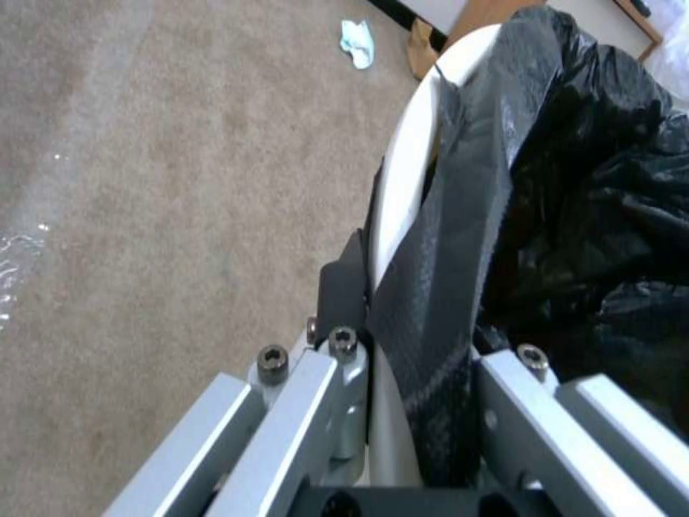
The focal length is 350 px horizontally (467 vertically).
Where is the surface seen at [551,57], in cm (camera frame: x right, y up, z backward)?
(7.5, 5.4, -12.5)

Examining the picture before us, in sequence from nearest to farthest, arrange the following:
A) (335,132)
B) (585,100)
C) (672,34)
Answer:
(585,100) < (335,132) < (672,34)

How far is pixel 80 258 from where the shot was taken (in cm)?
44.9

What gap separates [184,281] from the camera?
50.4 centimetres

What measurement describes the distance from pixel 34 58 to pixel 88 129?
0.120m

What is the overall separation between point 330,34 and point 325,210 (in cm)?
49.5

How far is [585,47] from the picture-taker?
15.0 centimetres

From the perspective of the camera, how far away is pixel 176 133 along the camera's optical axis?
1.963ft

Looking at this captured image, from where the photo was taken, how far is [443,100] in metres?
0.106

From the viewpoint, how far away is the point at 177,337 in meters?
0.469

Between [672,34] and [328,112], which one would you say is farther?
[672,34]

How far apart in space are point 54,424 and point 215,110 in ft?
1.493

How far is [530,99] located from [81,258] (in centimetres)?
52.7

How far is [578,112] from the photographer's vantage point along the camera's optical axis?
161 millimetres

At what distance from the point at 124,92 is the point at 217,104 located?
0.154 meters

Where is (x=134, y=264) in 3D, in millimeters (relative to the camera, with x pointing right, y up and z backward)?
(-289, -6, -479)

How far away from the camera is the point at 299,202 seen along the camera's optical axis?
67.3 cm

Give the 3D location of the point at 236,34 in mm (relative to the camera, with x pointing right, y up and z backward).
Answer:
(-242, 377, -782)

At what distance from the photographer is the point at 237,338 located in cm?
50.9

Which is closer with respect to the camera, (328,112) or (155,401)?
(155,401)

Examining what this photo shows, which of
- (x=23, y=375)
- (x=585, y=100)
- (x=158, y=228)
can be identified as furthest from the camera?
(x=158, y=228)

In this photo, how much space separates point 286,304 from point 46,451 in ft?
1.035
